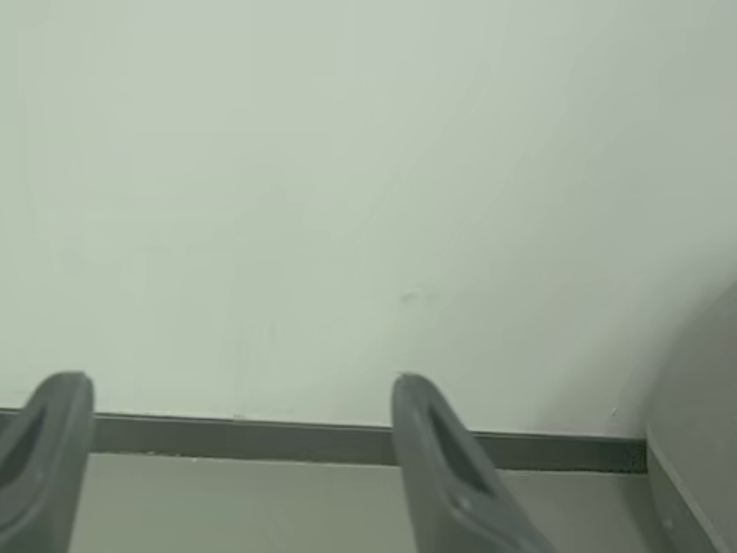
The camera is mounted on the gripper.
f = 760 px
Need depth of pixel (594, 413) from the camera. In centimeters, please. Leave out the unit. 82.5
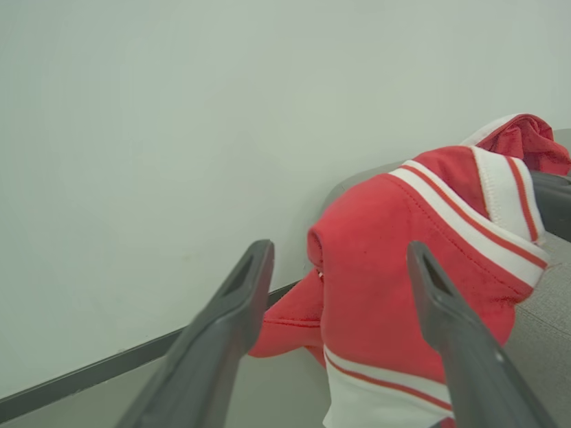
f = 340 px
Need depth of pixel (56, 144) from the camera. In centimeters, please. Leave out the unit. 48.6
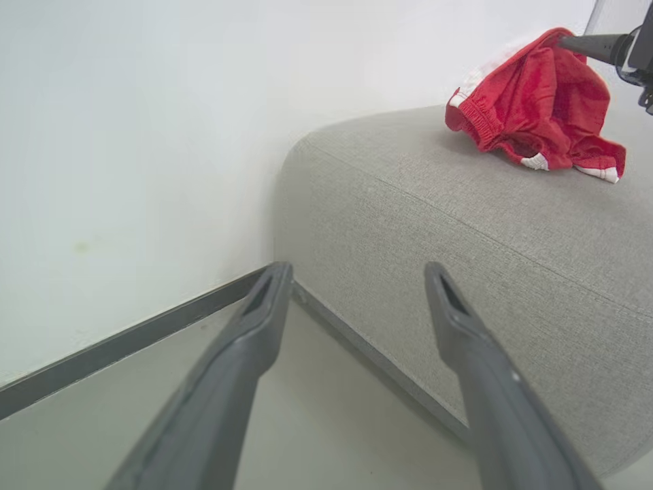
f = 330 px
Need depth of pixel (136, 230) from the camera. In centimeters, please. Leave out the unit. 46.6
